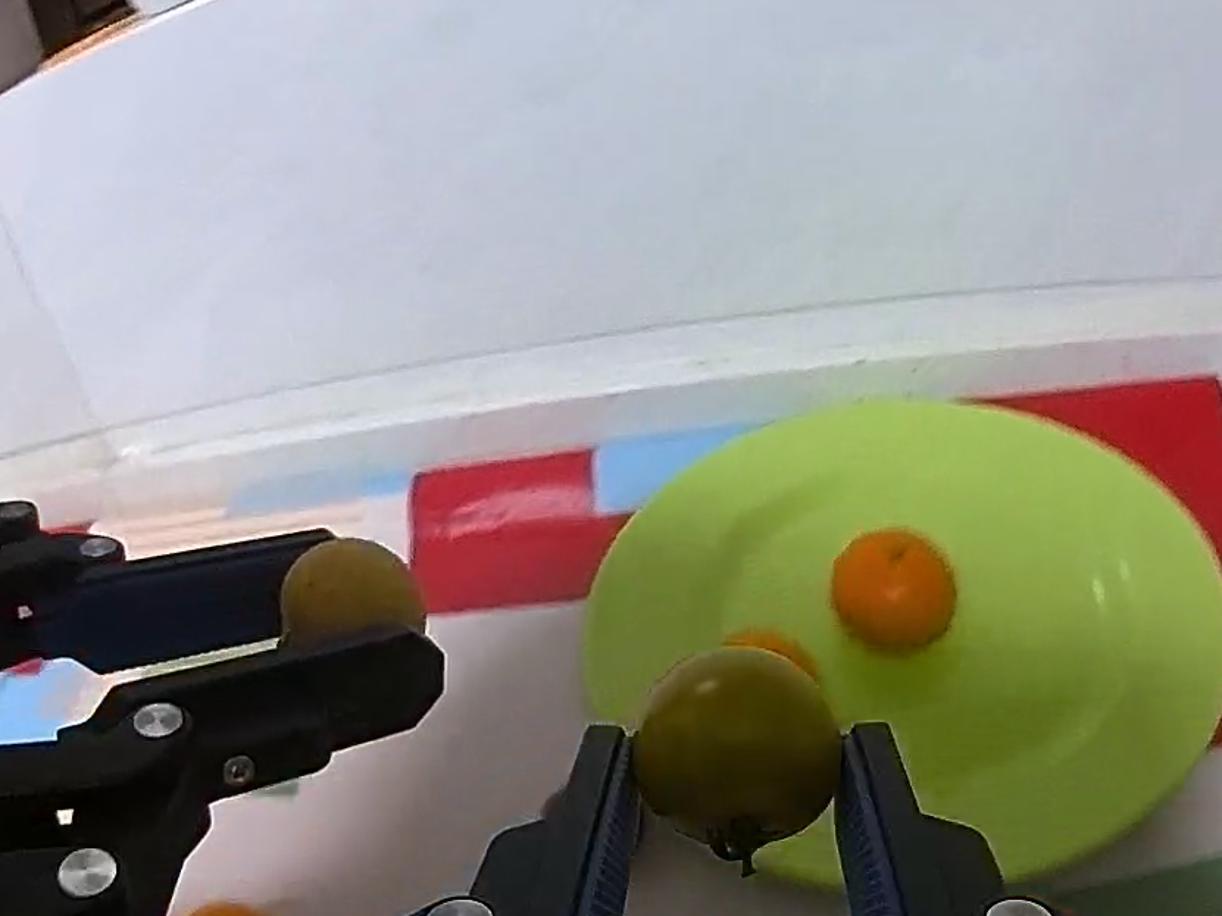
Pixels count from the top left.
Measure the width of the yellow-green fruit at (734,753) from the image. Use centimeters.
about 2.6 centimetres
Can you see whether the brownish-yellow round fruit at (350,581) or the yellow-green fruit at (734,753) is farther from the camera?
the brownish-yellow round fruit
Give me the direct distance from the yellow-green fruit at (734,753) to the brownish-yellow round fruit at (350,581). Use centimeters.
about 7.6 centimetres
